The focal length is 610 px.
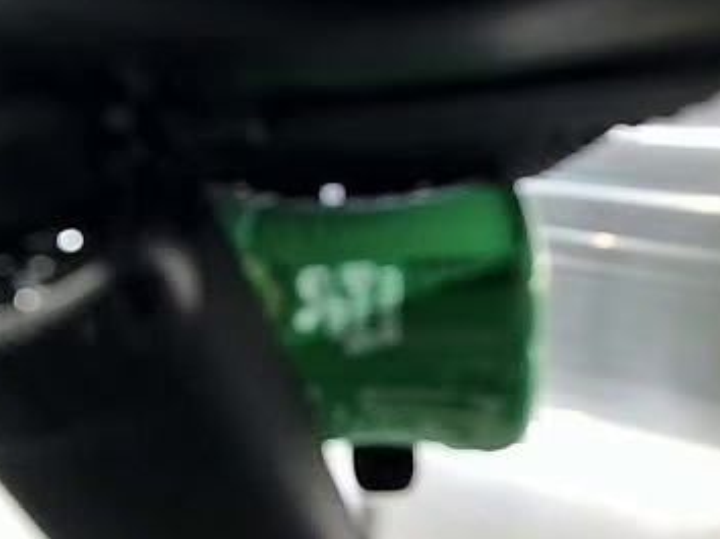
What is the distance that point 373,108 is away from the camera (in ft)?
0.195

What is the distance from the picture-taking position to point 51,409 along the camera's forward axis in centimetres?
6.0

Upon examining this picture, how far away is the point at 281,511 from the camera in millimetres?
71

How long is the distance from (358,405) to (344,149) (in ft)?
0.136

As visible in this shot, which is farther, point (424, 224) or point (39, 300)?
point (424, 224)

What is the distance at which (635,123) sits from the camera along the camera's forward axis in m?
0.063

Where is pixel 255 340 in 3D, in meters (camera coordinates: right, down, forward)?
(-0.012, 0.008, 0.067)

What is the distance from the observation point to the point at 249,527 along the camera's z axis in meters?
0.071

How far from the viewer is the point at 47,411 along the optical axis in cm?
6.0

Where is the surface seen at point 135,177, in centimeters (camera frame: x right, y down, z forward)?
(-2.2, -0.9, 6.3)

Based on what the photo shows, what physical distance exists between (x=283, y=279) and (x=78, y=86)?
0.039 metres

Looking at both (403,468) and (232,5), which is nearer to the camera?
(232,5)

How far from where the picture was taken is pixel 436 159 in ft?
0.227

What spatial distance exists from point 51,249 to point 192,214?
1.4 centimetres

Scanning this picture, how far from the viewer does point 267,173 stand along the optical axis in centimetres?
7.2

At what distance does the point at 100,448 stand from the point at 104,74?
1.44 inches

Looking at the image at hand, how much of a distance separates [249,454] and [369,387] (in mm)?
27

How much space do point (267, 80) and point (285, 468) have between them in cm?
4.3

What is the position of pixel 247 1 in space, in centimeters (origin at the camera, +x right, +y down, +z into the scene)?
(-0.9, -2.2, 5.1)

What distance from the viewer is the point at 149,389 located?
0.061 m
